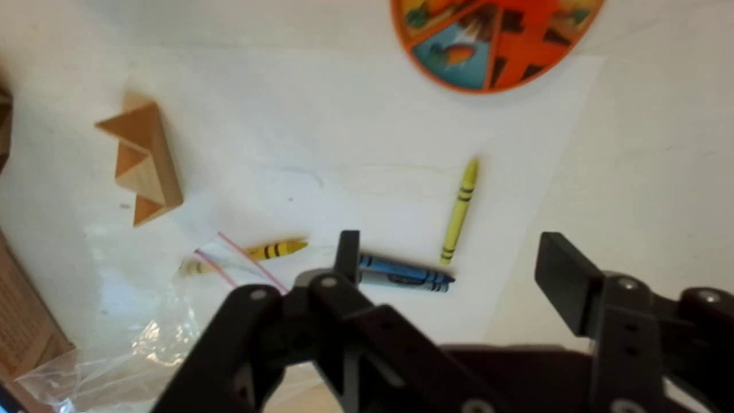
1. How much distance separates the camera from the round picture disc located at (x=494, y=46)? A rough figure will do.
20 cm
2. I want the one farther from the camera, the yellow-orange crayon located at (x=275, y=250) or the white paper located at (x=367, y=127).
the yellow-orange crayon
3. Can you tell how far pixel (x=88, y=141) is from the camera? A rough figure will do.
21 cm
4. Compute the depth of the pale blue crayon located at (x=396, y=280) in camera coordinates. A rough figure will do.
30 cm
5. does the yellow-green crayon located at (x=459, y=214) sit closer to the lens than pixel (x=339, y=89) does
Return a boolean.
false
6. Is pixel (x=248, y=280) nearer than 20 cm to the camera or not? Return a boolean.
false
